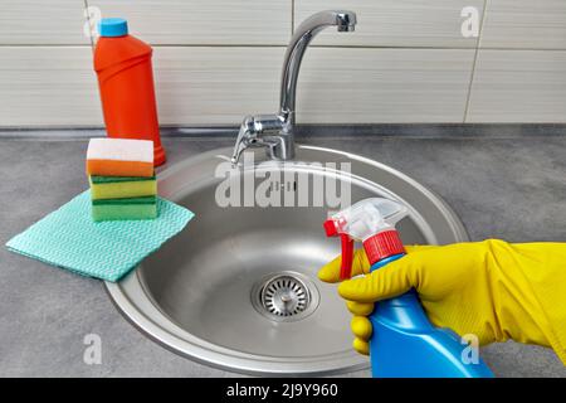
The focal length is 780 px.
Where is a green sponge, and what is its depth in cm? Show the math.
Location: (122, 187)
Opposite edges: (91, 188), (156, 187)
Size in the image = √((156 − 91)² + (188 − 187)²) = 65 px
True size ≈ 9.1 cm
Depth = focal length × true size ÷ size in the image = 780 × 9.1 ÷ 65 = 109.2 cm
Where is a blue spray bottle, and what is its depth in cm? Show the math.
Location: (404, 311)
Opposite edges: (351, 207), (437, 377)
Size in the image = √((437 − 351)² + (377 − 207)²) = 191 px
True size ≈ 21.0 cm
Depth = focal length × true size ÷ size in the image = 780 × 21.0 ÷ 191 = 85.8 cm
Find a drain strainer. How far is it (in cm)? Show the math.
Location: (284, 296)
Opposite edges: (252, 296), (317, 297)
Size in the image = √((317 − 252)² + (297 − 296)²) = 65 px
True size ≈ 10.5 cm
Depth = focal length × true size ÷ size in the image = 780 × 10.5 ÷ 65 = 126.0 cm
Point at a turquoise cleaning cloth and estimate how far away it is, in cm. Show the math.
Location: (97, 238)
Opposite edges: (6, 246), (193, 215)
Size in the image = √((193 − 6)² + (246 − 215)²) = 190 px
True size ≈ 26.0 cm
Depth = focal length × true size ÷ size in the image = 780 × 26.0 ÷ 190 = 106.7 cm
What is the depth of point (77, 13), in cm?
127.6
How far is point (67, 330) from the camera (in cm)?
96.0
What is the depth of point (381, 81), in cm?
136.4
